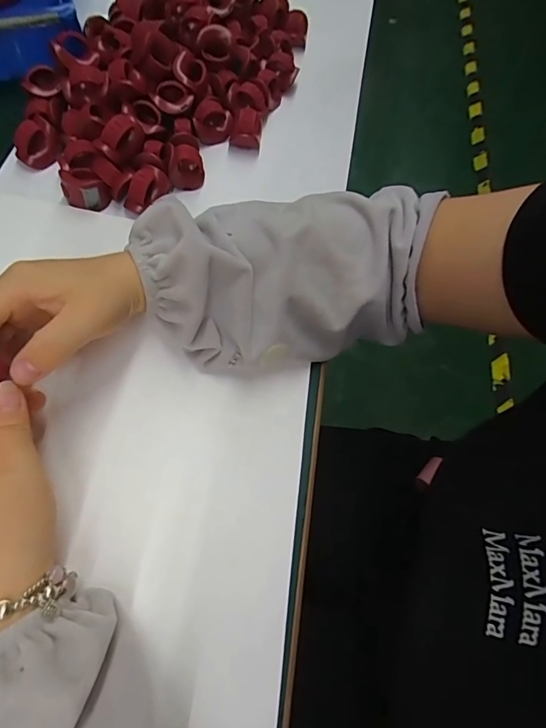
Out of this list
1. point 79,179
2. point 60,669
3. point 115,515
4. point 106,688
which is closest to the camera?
point 60,669

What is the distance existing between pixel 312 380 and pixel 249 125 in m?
0.247

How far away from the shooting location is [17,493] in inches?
8.14

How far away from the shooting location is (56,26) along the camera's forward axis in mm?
371

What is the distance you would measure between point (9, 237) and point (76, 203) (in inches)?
2.76

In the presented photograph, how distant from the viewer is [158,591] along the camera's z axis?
0.849 feet

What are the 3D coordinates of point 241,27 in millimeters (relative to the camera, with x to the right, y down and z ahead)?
(-38, -357, 456)

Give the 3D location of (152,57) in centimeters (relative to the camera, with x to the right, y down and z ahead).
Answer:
(-10.9, -26.9, 36.7)

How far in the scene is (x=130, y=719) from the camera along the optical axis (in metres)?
0.201

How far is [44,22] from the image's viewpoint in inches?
14.42

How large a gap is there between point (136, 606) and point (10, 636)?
0.075 metres

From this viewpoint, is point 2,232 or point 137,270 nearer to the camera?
point 137,270

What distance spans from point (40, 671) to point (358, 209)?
31.6cm

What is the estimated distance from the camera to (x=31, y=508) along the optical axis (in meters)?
0.209

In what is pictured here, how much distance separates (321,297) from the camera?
299 millimetres

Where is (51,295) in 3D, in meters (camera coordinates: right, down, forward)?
(-0.133, -0.042, 0.242)

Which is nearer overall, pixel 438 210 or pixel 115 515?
pixel 115 515

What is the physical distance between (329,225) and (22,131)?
27.8 cm

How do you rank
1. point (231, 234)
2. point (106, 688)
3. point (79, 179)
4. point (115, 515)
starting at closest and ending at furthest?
point (106, 688), point (115, 515), point (231, 234), point (79, 179)

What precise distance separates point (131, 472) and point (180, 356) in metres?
0.088

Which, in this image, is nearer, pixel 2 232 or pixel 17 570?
pixel 17 570

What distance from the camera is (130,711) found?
204mm

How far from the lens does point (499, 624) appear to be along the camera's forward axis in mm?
214
